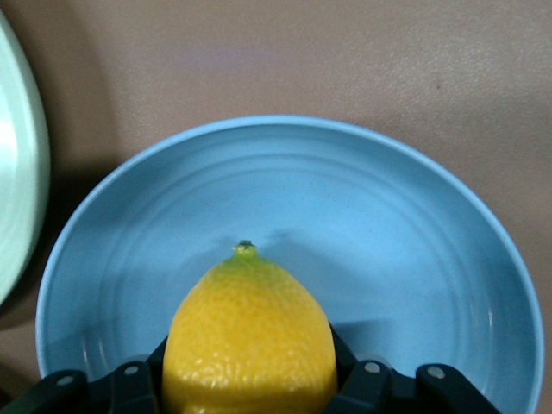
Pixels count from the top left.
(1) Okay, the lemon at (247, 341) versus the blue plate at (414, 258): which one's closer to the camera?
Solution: The lemon.
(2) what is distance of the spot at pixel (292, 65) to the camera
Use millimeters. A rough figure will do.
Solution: 131 mm.
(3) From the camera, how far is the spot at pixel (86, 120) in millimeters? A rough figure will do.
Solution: 142 mm.
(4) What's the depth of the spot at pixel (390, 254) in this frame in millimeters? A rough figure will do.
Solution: 133 mm.
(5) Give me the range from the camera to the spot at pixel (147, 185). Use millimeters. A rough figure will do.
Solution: 129 mm.
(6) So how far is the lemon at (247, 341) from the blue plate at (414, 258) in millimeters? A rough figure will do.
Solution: 74 mm.
